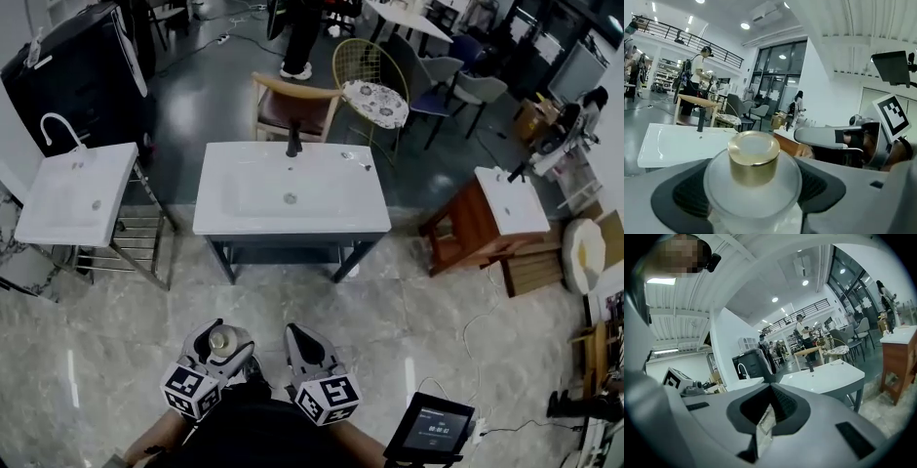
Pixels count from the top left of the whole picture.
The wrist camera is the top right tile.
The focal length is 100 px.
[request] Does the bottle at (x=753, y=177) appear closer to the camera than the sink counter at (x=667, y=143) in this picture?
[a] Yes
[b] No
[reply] a
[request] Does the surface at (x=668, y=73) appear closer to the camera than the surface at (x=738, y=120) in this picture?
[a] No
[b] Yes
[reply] a
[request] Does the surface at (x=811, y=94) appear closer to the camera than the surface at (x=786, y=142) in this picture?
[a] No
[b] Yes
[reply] a
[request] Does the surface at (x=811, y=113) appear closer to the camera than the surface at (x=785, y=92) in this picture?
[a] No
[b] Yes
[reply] b
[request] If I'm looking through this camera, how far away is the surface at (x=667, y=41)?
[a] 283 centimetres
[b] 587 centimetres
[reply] a
